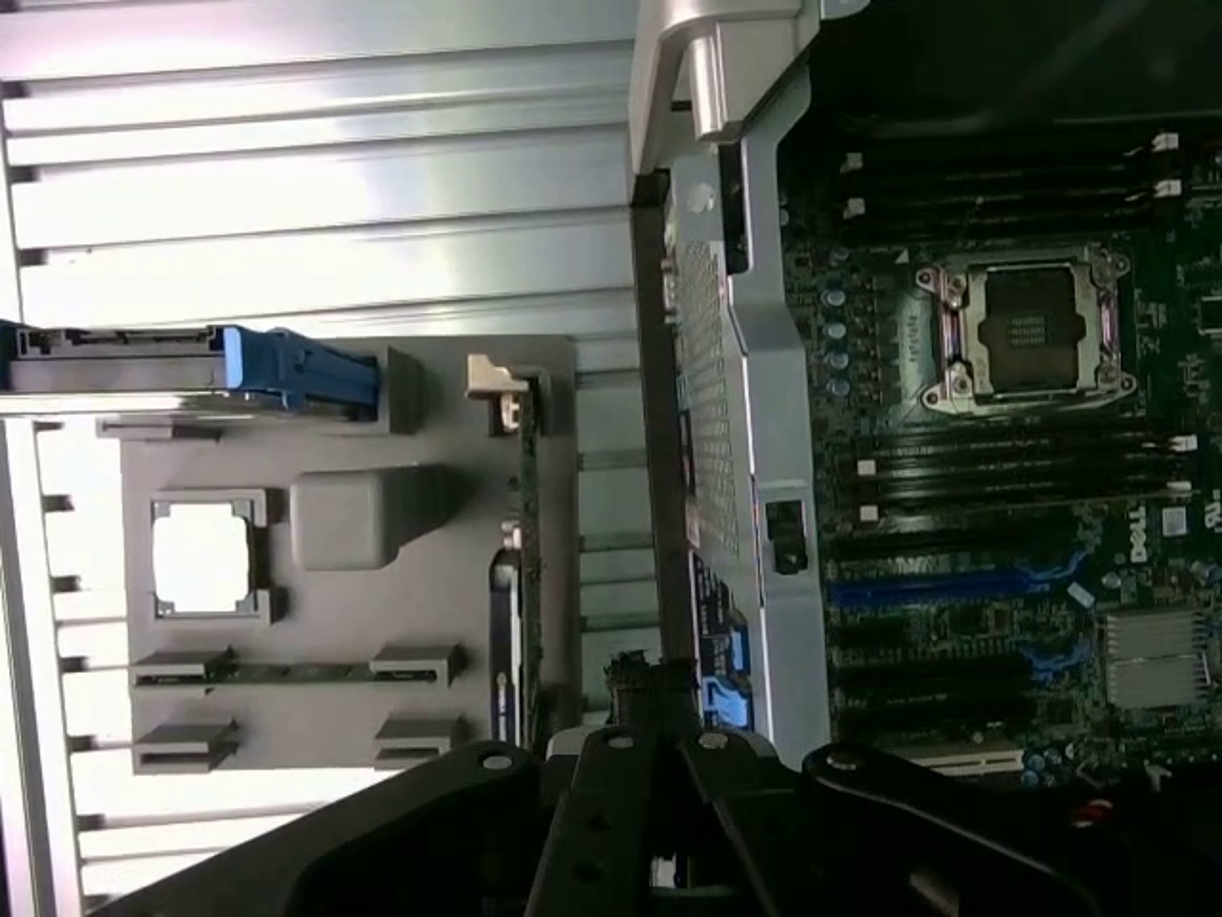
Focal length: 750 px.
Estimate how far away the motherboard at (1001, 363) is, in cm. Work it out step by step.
True size ≈ 29.3 cm
Endpoints: (1001, 138), (1001, 774)
Size in the image = 774 − 138 = 636 px
Distance = focal length × true size / size in the image = 750 × 29.3 / 636 = 34.6 cm
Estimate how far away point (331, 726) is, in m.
0.363
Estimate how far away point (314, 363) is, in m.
0.249
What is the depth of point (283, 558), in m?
0.360
